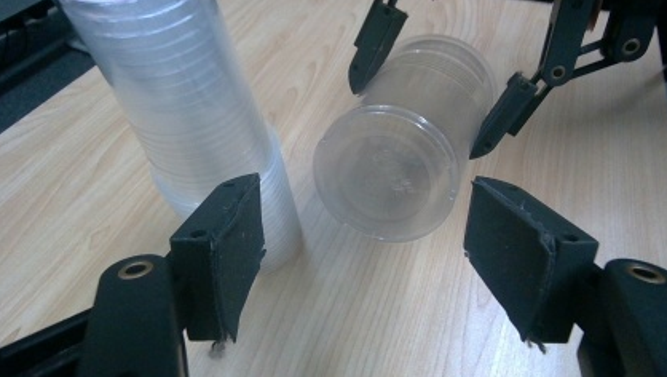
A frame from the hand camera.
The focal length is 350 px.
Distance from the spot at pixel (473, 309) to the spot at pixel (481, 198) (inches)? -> 6.1 inches
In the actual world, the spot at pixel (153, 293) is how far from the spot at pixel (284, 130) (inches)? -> 11.2 inches
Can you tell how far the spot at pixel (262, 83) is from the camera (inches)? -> 15.0 inches
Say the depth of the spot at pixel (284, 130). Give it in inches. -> 13.2 inches
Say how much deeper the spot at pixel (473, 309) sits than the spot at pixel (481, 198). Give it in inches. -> 5.0 inches
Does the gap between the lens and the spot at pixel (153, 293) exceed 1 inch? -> Yes
